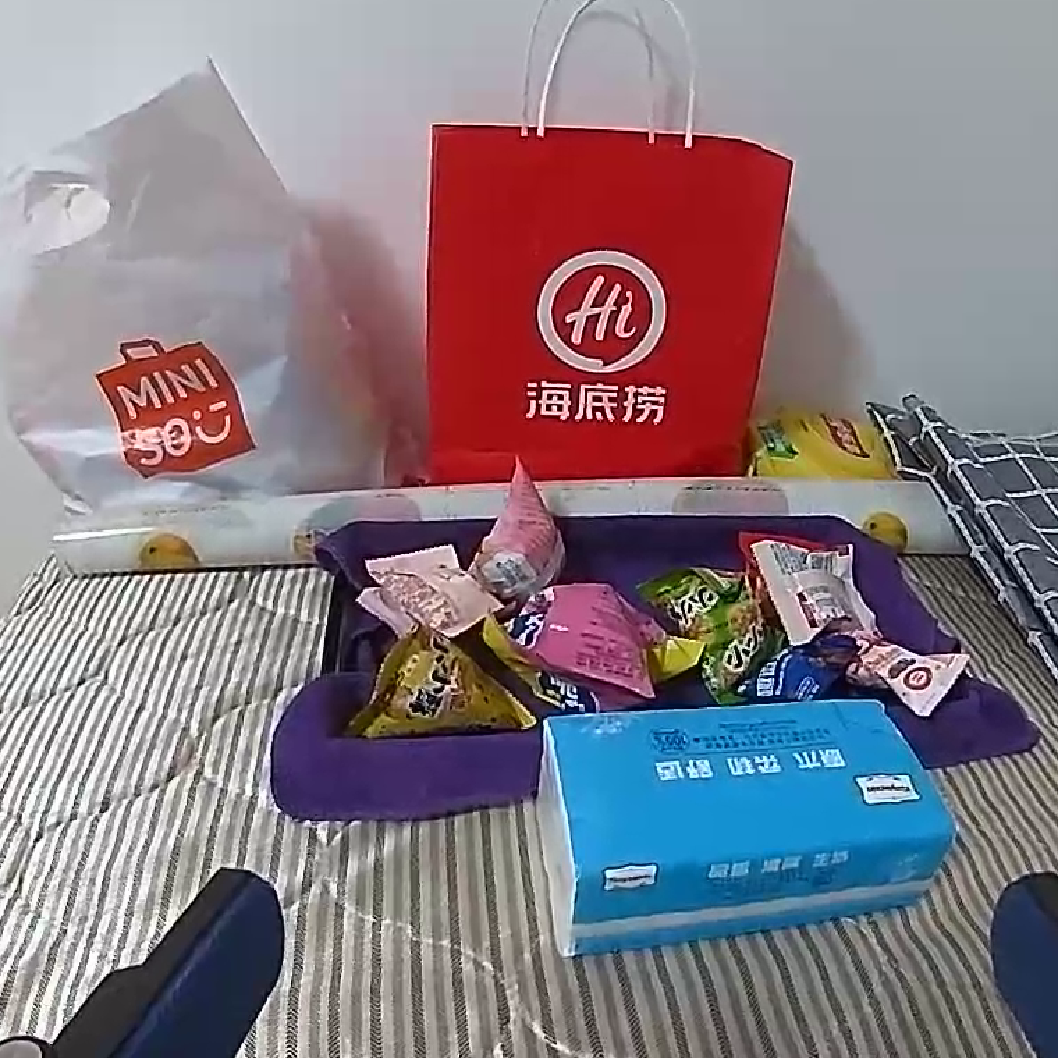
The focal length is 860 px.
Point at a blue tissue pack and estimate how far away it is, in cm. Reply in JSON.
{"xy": [678, 826], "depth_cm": 30.5}
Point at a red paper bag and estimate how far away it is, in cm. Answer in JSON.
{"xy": [600, 273], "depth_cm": 51.5}
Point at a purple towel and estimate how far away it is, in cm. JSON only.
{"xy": [338, 776], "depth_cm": 35.1}
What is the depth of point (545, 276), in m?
0.512
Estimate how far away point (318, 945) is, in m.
0.307
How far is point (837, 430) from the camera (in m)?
0.681
